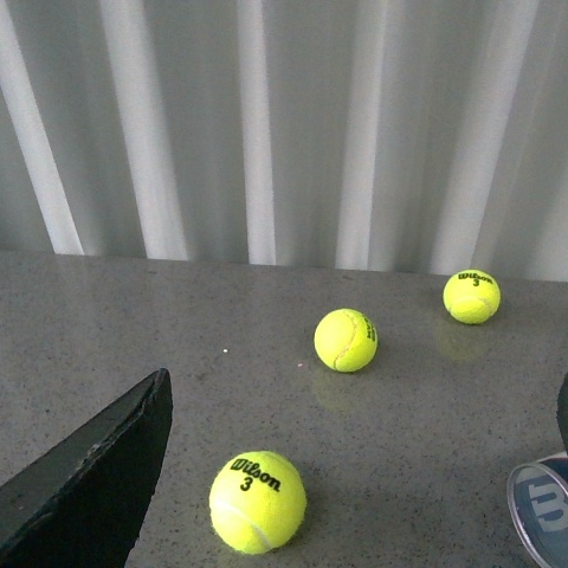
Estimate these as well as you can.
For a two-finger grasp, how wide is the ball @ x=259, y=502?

6.5 cm

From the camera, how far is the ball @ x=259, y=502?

30.8 cm

